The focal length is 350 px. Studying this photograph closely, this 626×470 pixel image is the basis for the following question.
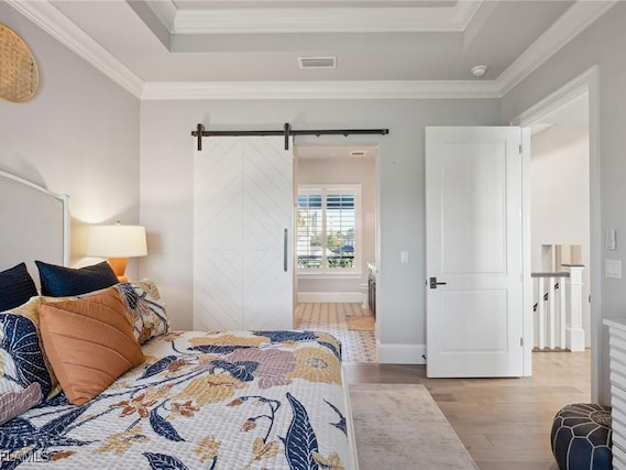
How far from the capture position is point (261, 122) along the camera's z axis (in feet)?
11.8

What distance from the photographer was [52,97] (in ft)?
8.02

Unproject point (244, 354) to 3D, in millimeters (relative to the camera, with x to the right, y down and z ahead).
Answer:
(-340, 601, 1775)

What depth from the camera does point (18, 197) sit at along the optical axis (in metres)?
2.11

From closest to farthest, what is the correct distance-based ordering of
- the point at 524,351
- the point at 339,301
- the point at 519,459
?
the point at 519,459 < the point at 524,351 < the point at 339,301

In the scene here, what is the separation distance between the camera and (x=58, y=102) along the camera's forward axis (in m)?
2.50

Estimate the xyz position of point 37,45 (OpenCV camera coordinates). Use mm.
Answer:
(-1774, -1223, 2339)

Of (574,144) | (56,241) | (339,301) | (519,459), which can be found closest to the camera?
(519,459)

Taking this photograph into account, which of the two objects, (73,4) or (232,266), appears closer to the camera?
(73,4)

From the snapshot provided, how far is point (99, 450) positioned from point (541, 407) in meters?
2.94

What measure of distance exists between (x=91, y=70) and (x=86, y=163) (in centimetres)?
75

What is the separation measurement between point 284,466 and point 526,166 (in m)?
3.31

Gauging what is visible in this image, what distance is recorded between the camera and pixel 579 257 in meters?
4.98

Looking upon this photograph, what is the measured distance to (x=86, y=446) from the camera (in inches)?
39.7

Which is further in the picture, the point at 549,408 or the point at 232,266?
the point at 232,266

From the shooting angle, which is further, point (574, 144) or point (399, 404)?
point (574, 144)

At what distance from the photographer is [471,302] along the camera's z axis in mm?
3204

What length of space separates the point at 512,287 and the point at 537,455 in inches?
58.6

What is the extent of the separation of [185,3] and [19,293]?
2318mm

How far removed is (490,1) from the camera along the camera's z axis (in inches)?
92.1

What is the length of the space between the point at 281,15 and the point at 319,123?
1.03 meters

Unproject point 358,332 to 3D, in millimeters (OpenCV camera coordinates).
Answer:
(610, 1315, 4703)

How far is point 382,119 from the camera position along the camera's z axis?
354 cm
